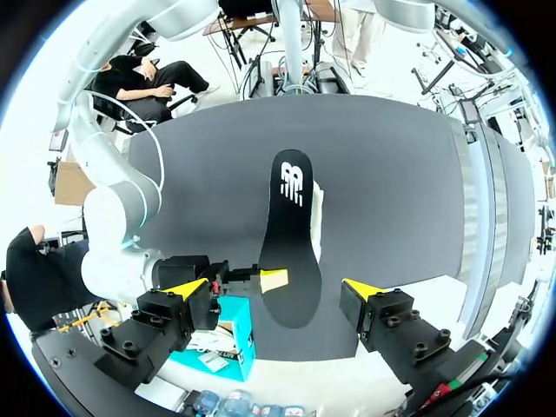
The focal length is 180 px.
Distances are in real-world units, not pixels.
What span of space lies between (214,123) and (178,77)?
3.130 feet

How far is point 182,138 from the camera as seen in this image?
596 millimetres

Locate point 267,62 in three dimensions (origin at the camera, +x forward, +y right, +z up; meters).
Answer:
(1.003, -0.067, 1.086)

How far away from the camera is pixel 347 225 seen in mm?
519

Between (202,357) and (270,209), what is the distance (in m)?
0.689

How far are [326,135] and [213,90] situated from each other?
144.6cm

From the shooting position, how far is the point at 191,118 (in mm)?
592

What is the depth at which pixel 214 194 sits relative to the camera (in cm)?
57.5

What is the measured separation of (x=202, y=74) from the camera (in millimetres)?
1431

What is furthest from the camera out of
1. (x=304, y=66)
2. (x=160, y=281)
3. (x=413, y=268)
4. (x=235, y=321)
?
(x=304, y=66)

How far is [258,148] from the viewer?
1.821ft

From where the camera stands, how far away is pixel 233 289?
221 mm

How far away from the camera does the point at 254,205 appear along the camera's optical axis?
0.556m

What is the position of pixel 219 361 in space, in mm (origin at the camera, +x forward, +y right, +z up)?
(500, -216, -565)

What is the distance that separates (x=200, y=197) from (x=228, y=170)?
0.442 ft

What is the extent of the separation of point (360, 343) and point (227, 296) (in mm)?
509

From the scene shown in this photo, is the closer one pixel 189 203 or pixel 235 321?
pixel 235 321

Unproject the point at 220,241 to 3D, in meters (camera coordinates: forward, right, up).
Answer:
(0.572, -0.182, -0.092)

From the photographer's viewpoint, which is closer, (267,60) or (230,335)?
(230,335)

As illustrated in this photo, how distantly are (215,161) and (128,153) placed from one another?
21.34 inches

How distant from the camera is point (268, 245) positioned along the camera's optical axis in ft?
0.780

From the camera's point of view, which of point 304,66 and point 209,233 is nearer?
point 209,233

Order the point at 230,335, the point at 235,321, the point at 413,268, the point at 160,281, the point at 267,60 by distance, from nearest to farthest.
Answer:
the point at 160,281
the point at 235,321
the point at 413,268
the point at 230,335
the point at 267,60
